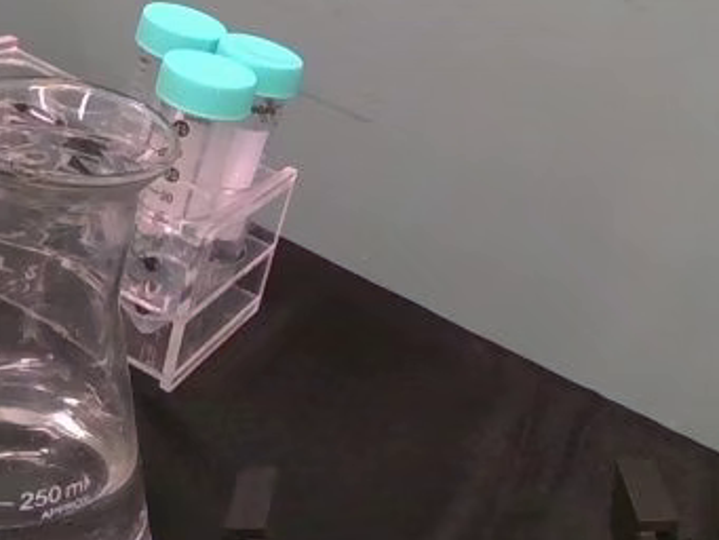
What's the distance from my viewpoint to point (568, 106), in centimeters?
It's 65.4 cm away.

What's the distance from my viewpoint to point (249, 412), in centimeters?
It's 35.1 cm away.

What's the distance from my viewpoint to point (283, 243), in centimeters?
It's 43.8 cm away.

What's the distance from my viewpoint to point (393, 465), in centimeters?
It's 35.2 cm away.

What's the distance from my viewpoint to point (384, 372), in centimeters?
It's 39.1 cm away.

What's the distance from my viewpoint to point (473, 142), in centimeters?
It's 69.5 cm away.

